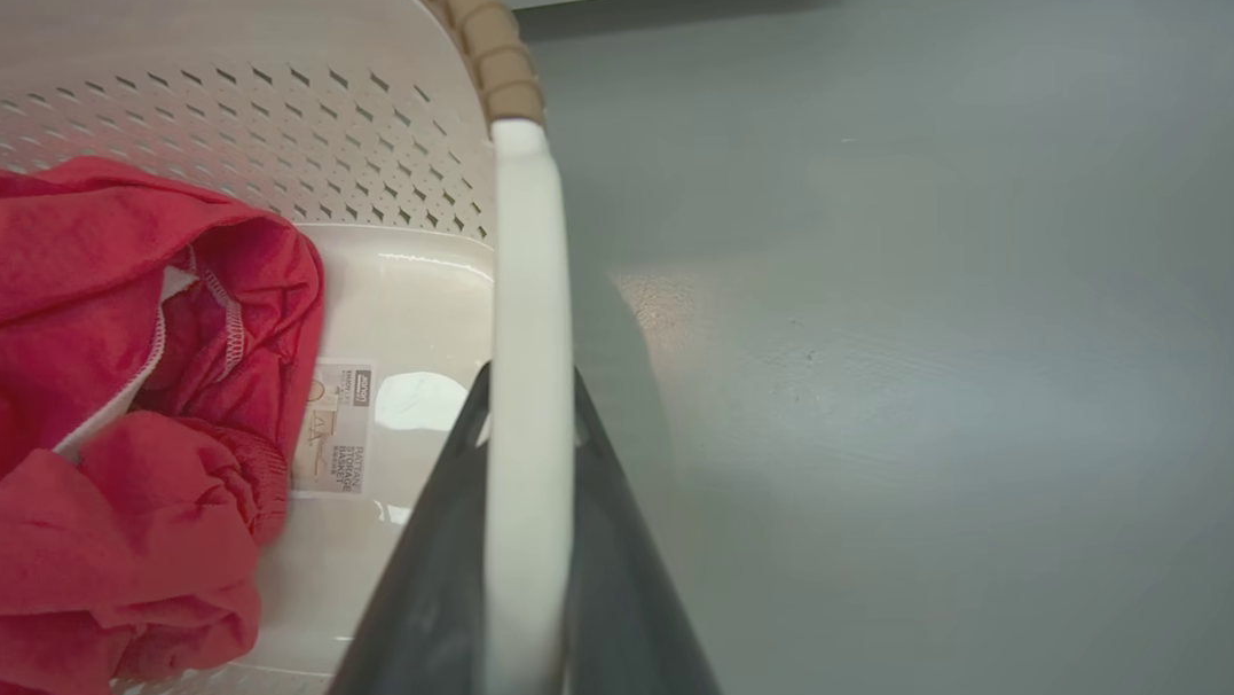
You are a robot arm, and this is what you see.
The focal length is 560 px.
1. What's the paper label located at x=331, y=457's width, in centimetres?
2.8 centimetres
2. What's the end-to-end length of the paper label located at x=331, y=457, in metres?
0.057 metres
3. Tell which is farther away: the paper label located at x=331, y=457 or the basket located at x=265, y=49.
the paper label
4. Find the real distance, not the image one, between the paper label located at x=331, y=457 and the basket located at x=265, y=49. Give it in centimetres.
15.2 centimetres
